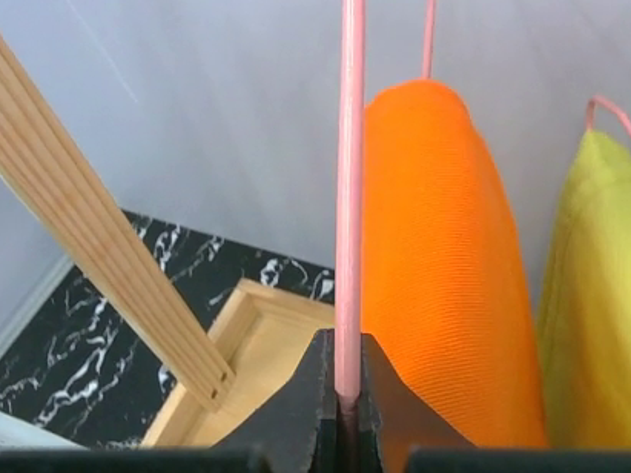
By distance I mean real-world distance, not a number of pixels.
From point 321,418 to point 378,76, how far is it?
0.411m

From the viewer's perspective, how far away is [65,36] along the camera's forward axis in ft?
1.968

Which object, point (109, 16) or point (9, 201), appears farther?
point (9, 201)

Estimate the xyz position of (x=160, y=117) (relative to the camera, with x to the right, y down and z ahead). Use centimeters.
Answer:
(-16.1, -12.3, 64.4)

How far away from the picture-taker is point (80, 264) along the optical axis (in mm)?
436

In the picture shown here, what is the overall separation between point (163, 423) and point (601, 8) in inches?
20.34

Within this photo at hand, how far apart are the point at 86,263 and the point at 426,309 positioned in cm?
31.2

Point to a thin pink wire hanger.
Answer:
(347,123)

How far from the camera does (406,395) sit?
0.320 ft

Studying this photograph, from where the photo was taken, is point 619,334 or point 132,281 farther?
point 132,281

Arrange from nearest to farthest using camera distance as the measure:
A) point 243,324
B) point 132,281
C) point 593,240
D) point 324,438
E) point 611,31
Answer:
point 324,438, point 593,240, point 611,31, point 132,281, point 243,324

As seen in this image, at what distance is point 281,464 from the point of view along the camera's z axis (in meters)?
0.070

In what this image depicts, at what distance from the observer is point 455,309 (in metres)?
0.191

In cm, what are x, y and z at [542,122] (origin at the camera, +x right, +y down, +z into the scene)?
(16.5, -8.3, 43.1)

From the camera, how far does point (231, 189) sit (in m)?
0.699

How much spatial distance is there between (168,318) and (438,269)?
0.376m

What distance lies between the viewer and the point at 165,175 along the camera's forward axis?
74.0 centimetres

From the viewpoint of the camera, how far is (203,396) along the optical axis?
62.1cm
